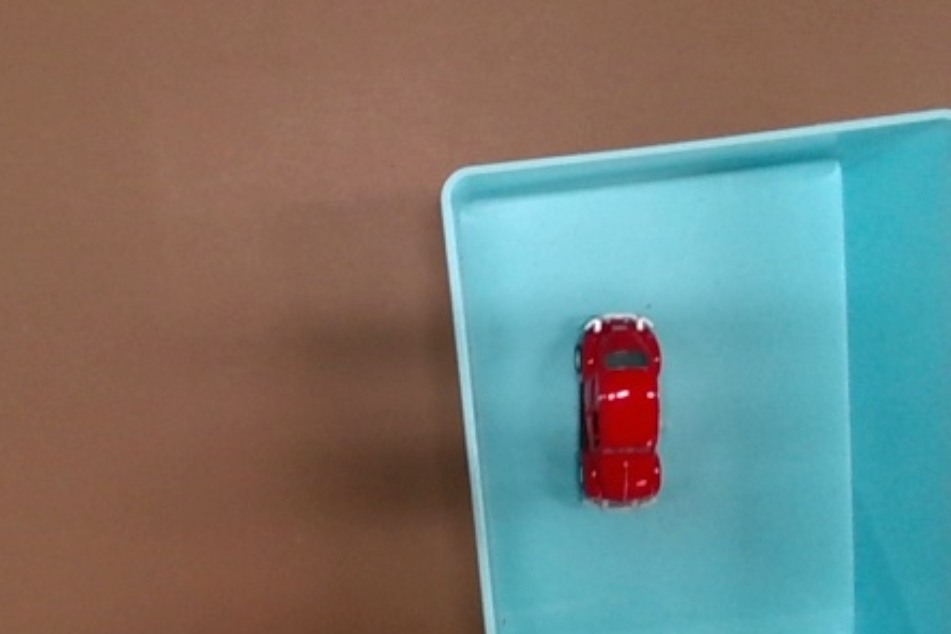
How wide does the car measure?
The car has a width of 4.2 centimeters.
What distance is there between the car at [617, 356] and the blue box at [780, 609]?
The Euclidean distance from the car at [617, 356] to the blue box at [780, 609] measures 20.2 centimeters.
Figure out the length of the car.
The real-world length of the car comes to approximately 10.8 centimeters.
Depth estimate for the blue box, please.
The distance from the camera to the blue box is 51.0 centimeters.
